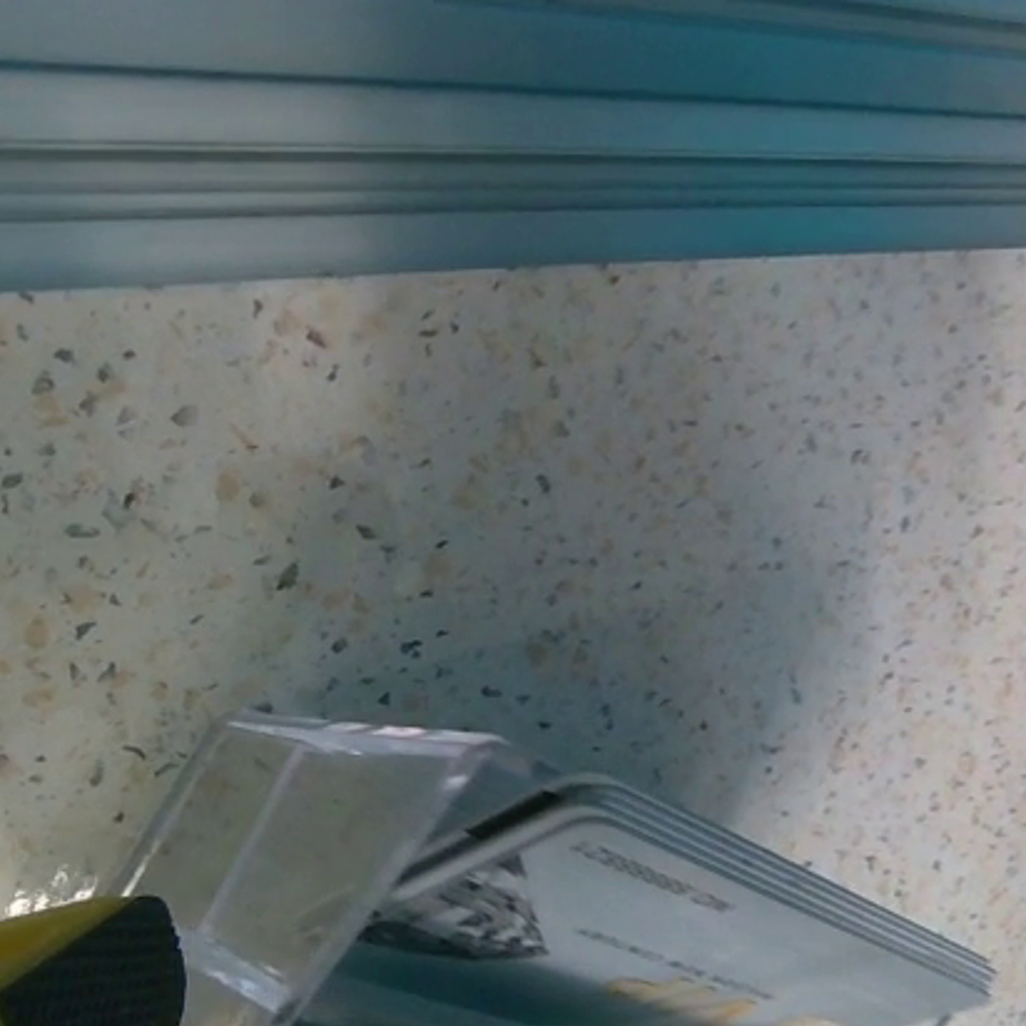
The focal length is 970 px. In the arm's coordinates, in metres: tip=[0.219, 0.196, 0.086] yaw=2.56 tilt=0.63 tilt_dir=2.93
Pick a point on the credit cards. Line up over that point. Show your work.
Credit cards: pixel (683, 957)
Where the gripper would land: (570, 884)
Gap right in the picture ≈ 0.018 m
Gap up in the picture ≈ -0.019 m
Picture right, in the arm's axes = (cos(yaw), sin(yaw)) = (cos(2.56), sin(2.56)) = (-0.836, 0.549)
Picture up, in the arm's axes = (-sin(yaw), cos(yaw)) = (-0.549, -0.836)
Move = gap right × picture right + gap up × picture up = 0.018 × (-0.836, 0.549) + (-0.019) × (-0.549, -0.836) = (-0.005, 0.026) m
New position = tip + move = (0.219, 0.196) + (-0.005, 0.026) = (0.214, 0.222) m
Distance to move = √((-0.005)² + 0.026²) = 0.026 m
Lined up before moving (within 0.02 m)? 0.026 ≥ 0.02, so no
